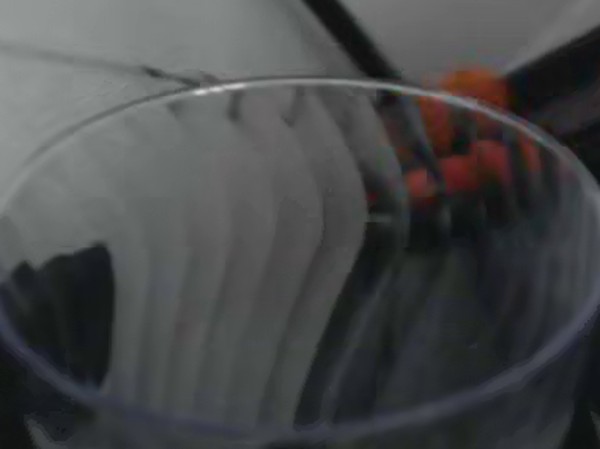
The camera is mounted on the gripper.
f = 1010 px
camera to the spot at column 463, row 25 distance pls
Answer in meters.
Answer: 0.865m
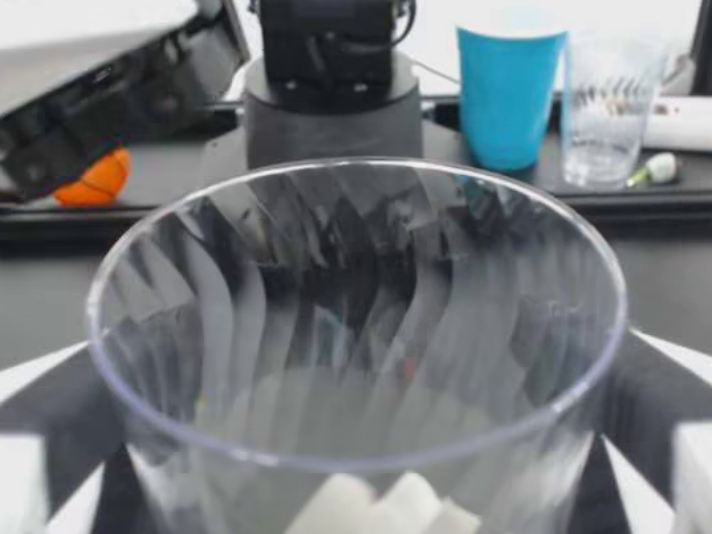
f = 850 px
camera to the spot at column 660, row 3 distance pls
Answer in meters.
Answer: 0.764m
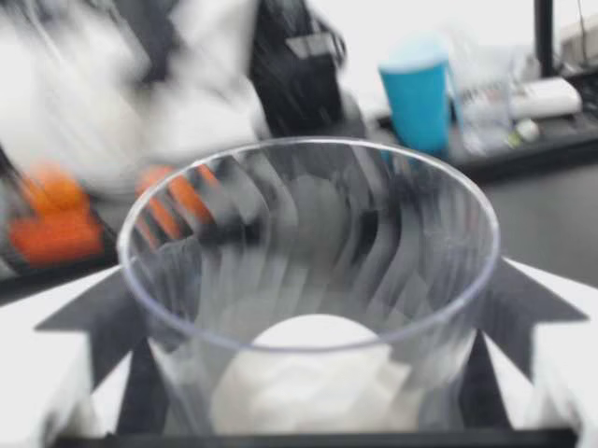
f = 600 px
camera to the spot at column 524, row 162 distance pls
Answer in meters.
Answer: 0.649m
